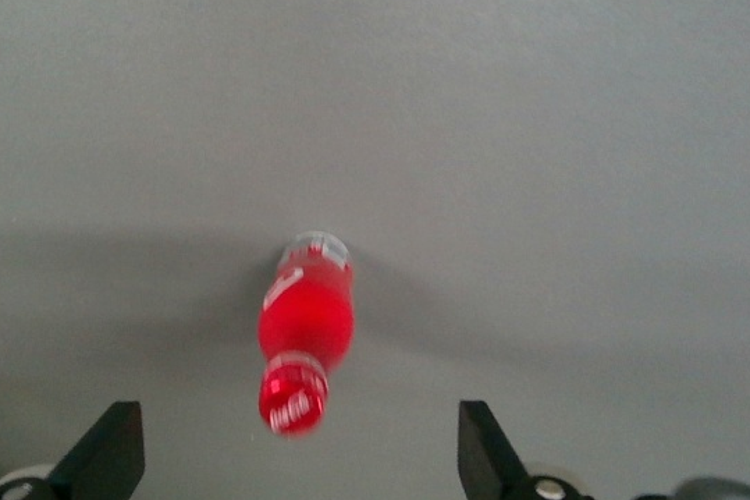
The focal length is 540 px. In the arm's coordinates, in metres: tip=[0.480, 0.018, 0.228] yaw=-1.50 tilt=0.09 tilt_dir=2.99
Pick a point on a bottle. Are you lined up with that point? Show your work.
Bottle: at (304, 327)
Where the gripper would land: (314, 277)
Error right in the image ≈ -0.004 m
Error up in the image ≈ -0.011 m
Image right, in the arm's axes = (cos(yaw), sin(yaw)) = (cos(-1.50), sin(-1.50)) = (0.071, -0.997)
Image up, in the arm's axes = (-sin(yaw), cos(yaw)) = (0.997, 0.071)
Move = error right × image right + error up × image up = -0.004 × (0.071, -0.997) + (-0.011) × (0.997, 0.071) = (-0.011, 0.003) m
Target = tip + move = (0.480, 0.018) + (-0.011, 0.003) = (0.469, 0.021) m
Length of the move = √((-0.011)² + 0.003²) = 0.011 m
Lined up (within 0.02 m)? 0.011 < 0.02, so yes
